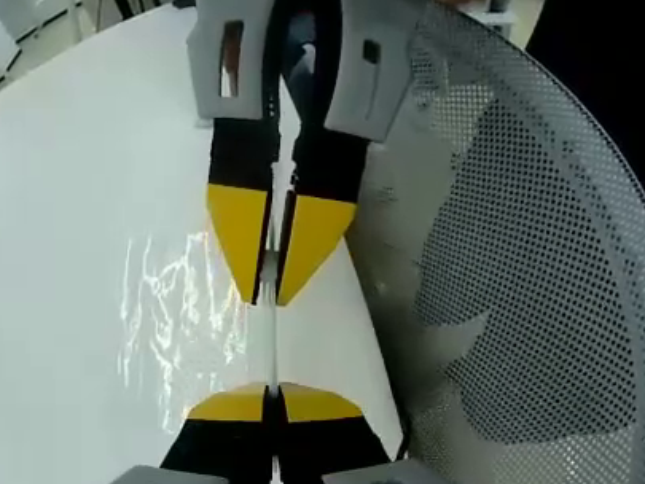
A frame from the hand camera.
- How much greater is the camera distance to the spot at pixel (147,174) than to the spot at pixel (261,18) in millimeters?
- around 221 millimetres
- Depth to the spot at pixel (182,381), please. (Unit: millimeters)
- around 227 millimetres
- Which of these is closer to the viewer: the spot at pixel (199,21) or the spot at pixel (168,210)?
- the spot at pixel (199,21)
- Determine the distance from the spot at pixel (182,381) to the white table seen at (21,370). (Unit: millimeters)
- around 195 millimetres
- What distance is the white table seen at (21,370) from the camera at in millimeters?
- around 221 millimetres
- i need the depth for the spot at pixel (225,226)
(Unit: millimeters)
- around 121 millimetres
